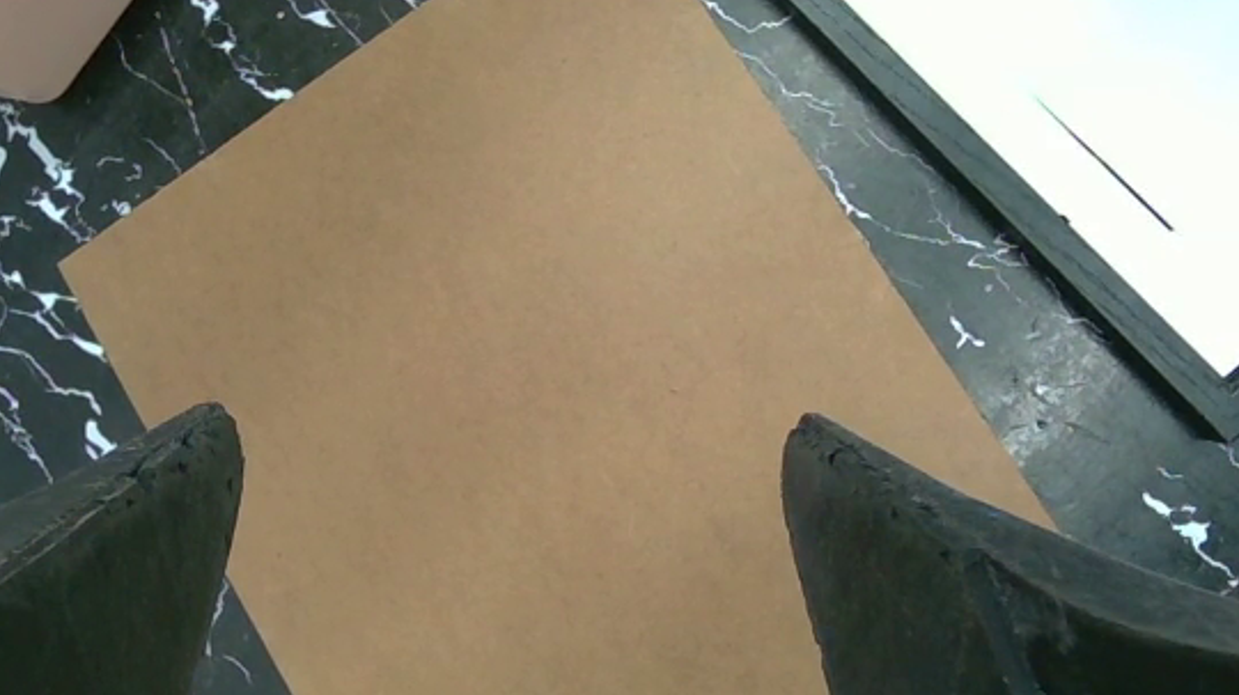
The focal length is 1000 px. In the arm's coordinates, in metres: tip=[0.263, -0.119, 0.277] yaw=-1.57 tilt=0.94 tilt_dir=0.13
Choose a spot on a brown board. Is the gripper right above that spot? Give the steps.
Brown board: pixel (510, 283)
Where the gripper would land: (627, 384)
Offset right in the picture ≈ -0.049 m
Offset up in the picture ≈ 0.041 m
Picture right, in the arm's axes = (cos(yaw), sin(yaw)) = (cos(-1.57), sin(-1.57)) = (0.001, -1.000)
Picture up, in the arm's axes = (-sin(yaw), cos(yaw)) = (1.000, 0.001)
Move = offset right * picture right + offset up * picture up = -0.049 * (0.001, -1.000) + 0.041 * (1.000, 0.001) = (0.041, 0.049) m
Target = tip + move = (0.263, -0.119) + (0.041, 0.049) = (0.304, -0.070) m
Length of the move = sqrt(0.041^2 + 0.049^2) = 0.064 m
Lined up (within 0.02 m)? 0.064 >= 0.02, so no
